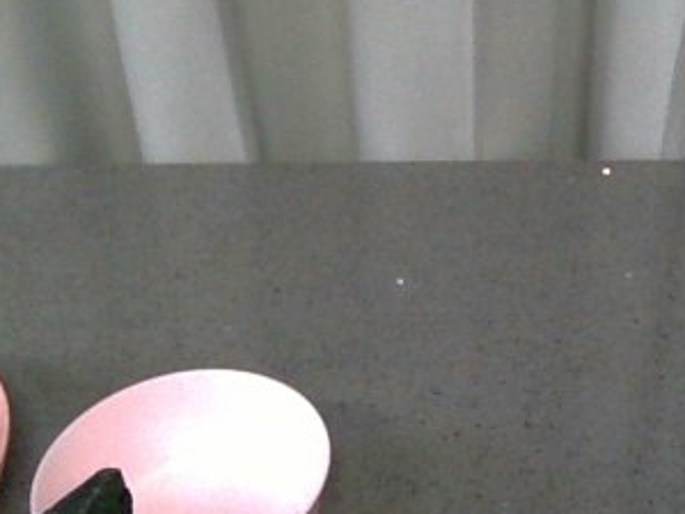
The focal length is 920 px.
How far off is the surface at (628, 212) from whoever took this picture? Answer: 0.631 meters
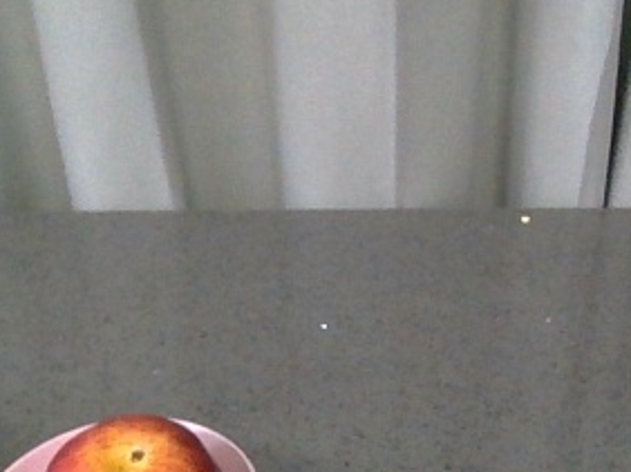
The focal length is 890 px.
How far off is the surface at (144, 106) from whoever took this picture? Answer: 0.694 meters
